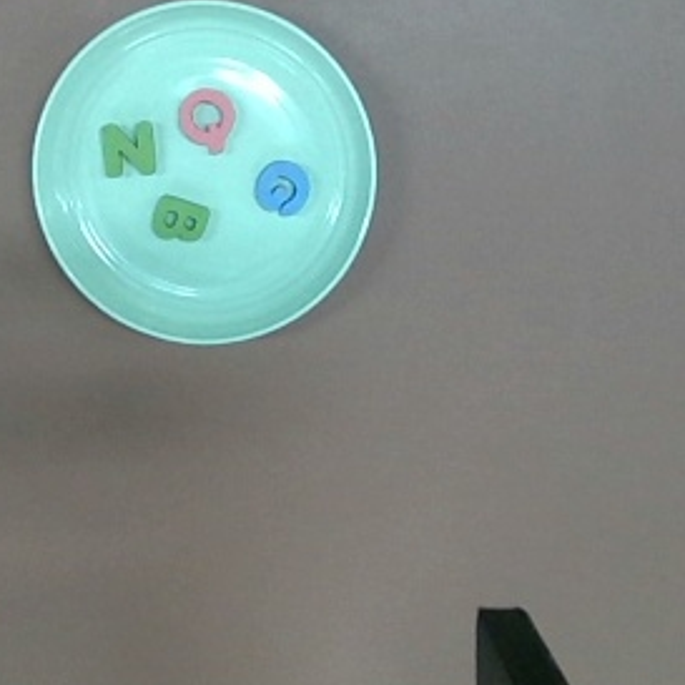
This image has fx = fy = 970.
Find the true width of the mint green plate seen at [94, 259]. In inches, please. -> About 7.8in across.
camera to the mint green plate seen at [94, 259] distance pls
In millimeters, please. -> Roughly 579mm.
